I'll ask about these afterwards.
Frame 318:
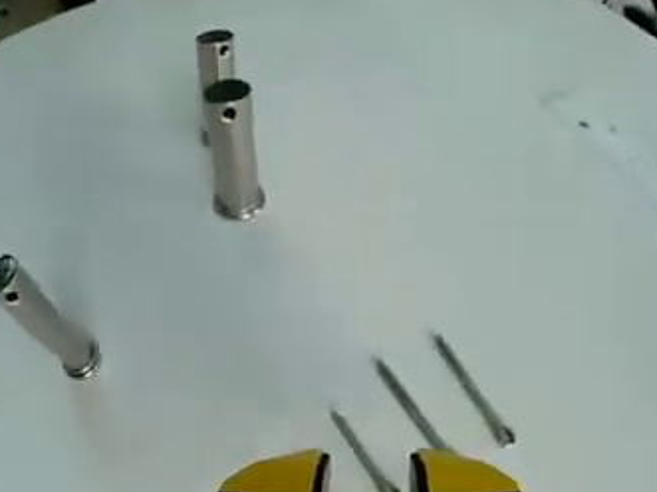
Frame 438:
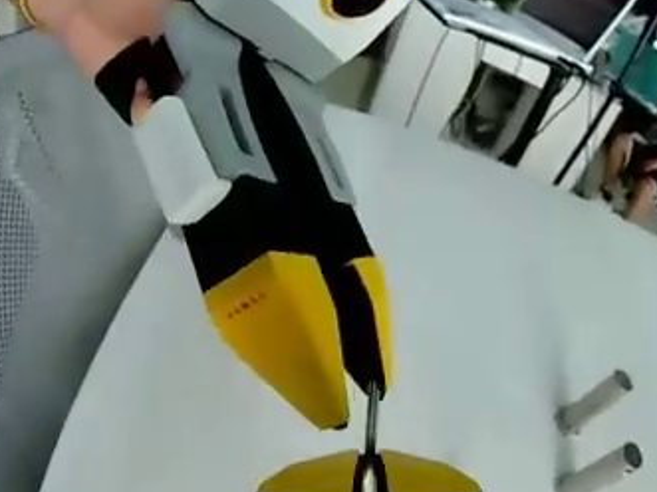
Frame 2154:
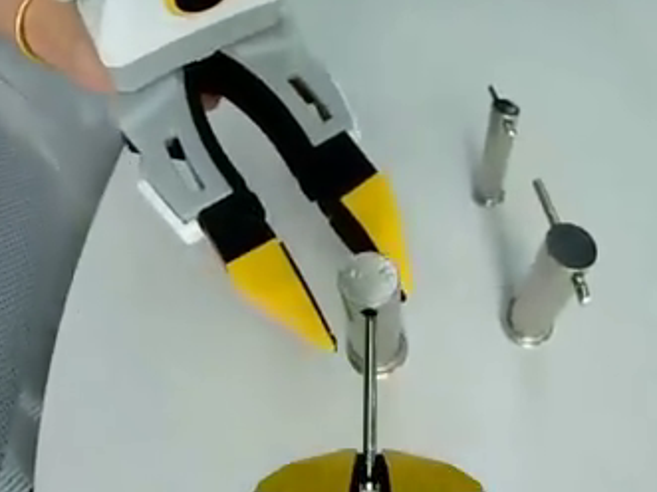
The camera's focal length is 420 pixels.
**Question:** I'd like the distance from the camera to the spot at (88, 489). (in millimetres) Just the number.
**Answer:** 158

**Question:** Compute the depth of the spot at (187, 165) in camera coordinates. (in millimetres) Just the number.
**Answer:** 149

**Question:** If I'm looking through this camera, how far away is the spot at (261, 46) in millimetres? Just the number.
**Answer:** 161

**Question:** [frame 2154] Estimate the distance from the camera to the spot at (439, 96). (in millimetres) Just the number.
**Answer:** 279

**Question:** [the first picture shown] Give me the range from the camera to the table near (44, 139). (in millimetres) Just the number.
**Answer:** 228

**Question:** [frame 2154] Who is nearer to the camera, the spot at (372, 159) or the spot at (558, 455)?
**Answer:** spot at (558, 455)

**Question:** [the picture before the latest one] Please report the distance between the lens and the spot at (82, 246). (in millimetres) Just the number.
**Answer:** 259

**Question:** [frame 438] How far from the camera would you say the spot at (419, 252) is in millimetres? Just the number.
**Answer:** 358

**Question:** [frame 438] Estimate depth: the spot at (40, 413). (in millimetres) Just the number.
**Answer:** 227

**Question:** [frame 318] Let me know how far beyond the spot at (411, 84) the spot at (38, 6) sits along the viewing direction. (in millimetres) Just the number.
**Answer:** 2231

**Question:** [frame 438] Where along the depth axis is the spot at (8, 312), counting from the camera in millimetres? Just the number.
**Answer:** 206

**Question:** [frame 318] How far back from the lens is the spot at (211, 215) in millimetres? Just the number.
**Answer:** 192

